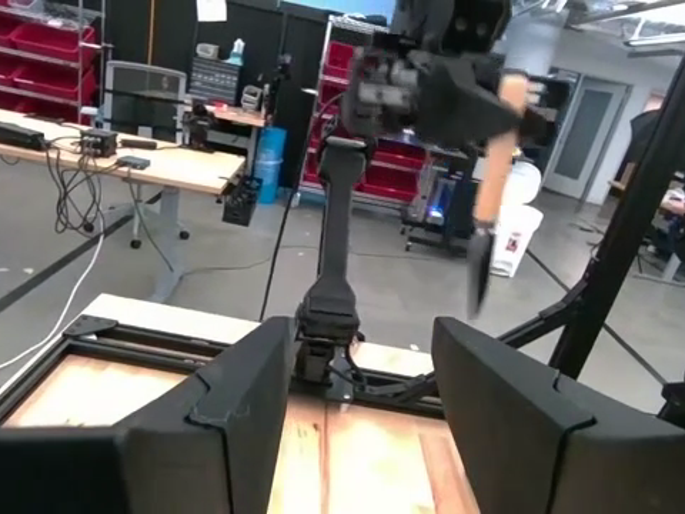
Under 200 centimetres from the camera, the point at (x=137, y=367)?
Yes.

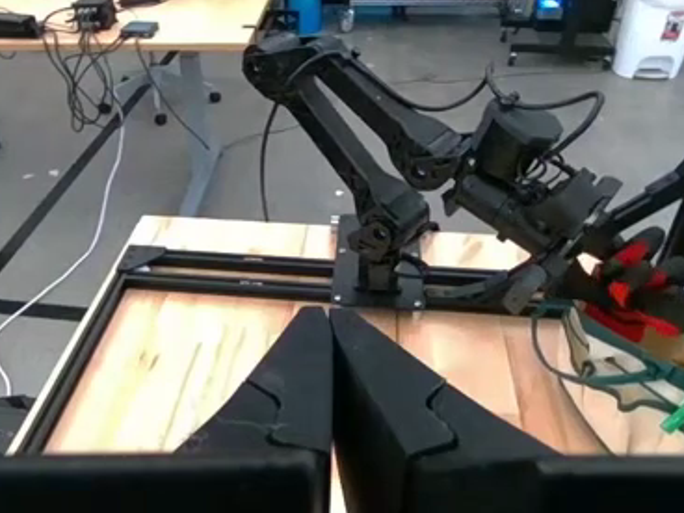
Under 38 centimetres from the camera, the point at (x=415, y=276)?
No.

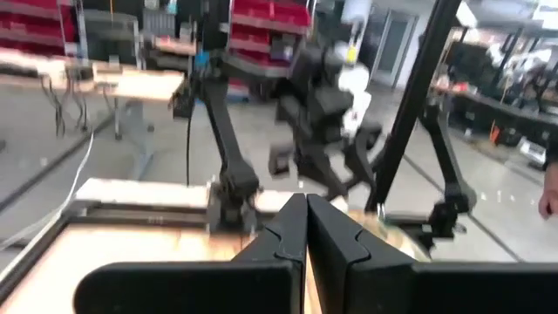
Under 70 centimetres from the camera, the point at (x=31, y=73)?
No.

